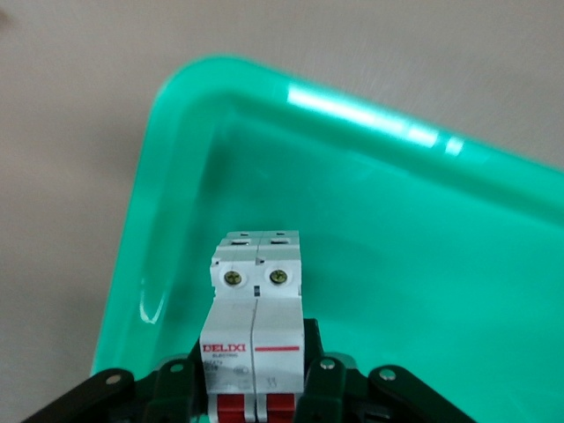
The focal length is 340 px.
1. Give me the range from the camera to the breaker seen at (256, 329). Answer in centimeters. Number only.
12.0
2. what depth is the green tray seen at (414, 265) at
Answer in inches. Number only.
7.8
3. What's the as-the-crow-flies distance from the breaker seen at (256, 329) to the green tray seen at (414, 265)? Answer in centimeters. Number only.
11.5
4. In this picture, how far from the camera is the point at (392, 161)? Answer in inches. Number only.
7.1
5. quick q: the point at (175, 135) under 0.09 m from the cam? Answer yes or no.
no
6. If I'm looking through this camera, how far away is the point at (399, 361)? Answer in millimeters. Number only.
213
